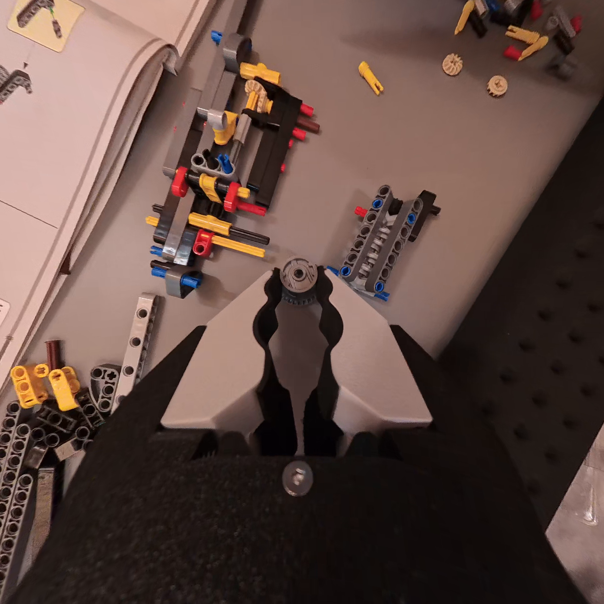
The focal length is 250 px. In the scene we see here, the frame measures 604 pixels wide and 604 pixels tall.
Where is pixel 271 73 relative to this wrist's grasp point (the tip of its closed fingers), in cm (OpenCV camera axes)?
(-1.8, -12.1, -0.3)

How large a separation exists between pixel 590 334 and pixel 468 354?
0.072 metres

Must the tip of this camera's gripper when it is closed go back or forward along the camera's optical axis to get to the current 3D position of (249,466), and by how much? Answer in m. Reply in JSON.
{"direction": "back", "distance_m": 0.101}

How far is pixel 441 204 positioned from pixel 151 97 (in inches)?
7.43

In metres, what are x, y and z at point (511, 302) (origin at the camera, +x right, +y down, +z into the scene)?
(0.122, 0.000, 0.147)

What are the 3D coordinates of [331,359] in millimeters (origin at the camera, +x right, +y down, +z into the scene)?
(10, 18, 81)

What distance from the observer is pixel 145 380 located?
74mm

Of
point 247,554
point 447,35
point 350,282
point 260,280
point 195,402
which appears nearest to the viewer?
point 247,554

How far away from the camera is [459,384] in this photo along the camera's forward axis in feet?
0.470

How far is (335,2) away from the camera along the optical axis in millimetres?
165

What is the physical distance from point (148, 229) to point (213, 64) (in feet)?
0.345

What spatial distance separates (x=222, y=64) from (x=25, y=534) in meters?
0.284

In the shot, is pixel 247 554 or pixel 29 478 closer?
pixel 247 554

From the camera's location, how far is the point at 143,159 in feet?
0.502

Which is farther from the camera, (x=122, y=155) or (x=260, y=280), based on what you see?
(x=122, y=155)

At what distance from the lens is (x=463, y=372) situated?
0.144 metres

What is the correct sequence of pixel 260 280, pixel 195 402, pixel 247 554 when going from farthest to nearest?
pixel 260 280 → pixel 195 402 → pixel 247 554

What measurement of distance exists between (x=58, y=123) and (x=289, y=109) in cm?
12.6

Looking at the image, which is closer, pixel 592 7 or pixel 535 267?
pixel 535 267

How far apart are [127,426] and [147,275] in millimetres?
111

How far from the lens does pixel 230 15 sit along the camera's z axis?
15.3 centimetres

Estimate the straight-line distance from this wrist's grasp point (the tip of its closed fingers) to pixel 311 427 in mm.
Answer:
90

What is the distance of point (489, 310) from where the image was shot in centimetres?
15.1

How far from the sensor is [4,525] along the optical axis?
0.432 feet

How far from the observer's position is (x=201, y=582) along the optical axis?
0.125 ft

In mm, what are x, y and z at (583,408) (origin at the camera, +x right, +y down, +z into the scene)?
(161, 61, 145)

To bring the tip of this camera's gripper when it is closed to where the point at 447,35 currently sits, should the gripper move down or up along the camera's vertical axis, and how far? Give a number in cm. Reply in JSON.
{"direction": "up", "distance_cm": 16.5}
